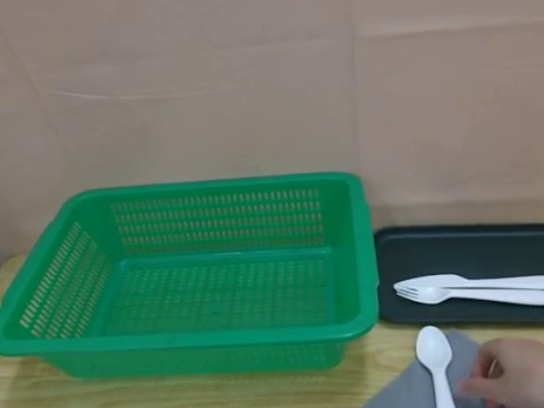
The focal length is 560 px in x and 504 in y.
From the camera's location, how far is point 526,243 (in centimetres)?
63.6

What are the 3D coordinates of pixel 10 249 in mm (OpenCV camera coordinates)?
(-354, 71, 771)

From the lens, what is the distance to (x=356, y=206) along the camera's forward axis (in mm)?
574

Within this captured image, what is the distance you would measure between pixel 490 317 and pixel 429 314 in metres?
0.06

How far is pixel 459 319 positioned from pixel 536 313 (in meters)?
0.08

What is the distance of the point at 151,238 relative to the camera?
70.5 cm

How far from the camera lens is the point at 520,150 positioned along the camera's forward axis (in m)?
0.61

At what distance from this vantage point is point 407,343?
1.782ft

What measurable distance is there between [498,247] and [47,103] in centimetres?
52.5

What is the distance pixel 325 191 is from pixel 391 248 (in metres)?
0.11

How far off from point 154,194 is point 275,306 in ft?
0.67

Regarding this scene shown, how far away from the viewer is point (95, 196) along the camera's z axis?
0.67 m

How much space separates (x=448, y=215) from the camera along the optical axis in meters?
0.67

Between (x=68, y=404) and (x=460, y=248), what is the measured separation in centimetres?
46.5

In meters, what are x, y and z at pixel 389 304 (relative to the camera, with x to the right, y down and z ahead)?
(0.127, 0.120, 0.586)

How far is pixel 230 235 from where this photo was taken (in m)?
0.69

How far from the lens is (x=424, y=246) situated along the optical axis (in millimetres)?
654

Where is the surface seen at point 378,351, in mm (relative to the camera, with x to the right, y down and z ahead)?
(107, 164, 543)
